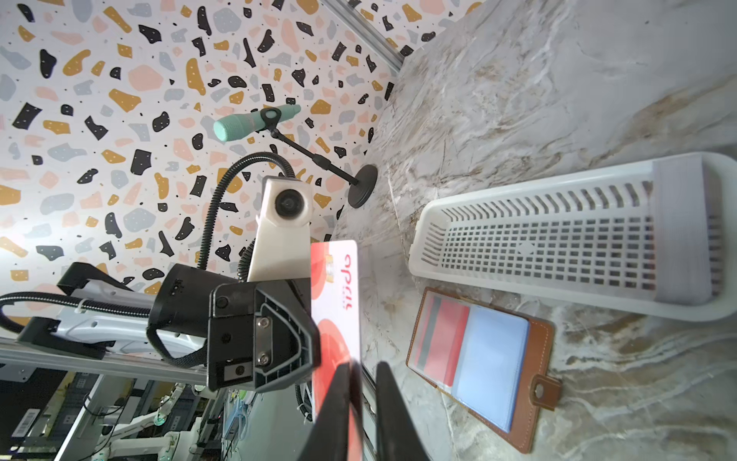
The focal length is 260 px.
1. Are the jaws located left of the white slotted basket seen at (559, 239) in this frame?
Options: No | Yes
Yes
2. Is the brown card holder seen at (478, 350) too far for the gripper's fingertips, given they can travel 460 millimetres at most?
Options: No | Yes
No
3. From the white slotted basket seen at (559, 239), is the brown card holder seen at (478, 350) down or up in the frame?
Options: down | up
down
